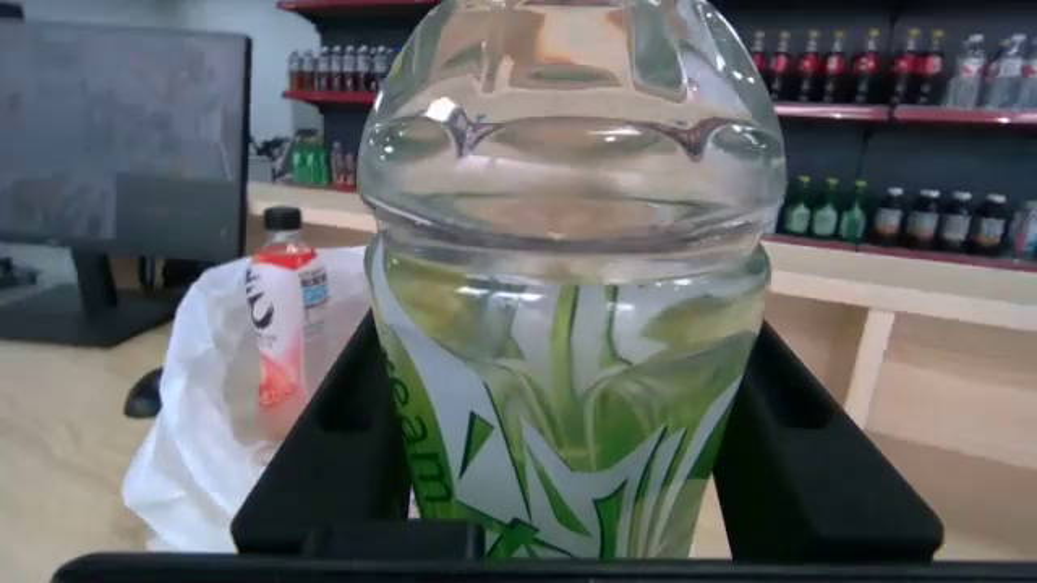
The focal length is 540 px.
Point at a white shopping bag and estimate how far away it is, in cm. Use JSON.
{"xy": [203, 454], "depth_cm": 39.4}
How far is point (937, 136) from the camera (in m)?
1.741
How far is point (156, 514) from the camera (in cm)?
35.3
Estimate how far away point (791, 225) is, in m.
1.843
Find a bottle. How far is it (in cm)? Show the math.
Location: (285, 276)
Edge pixels: (254, 324), (323, 322)
Size in the image = sqrt((323 - 254)^2 + (324 - 322)^2) = 69 px
Physical size ≈ 5.6 cm
Distance = focal length * physical size / size in the image = 540 * 5.6 / 69 = 43.8 cm
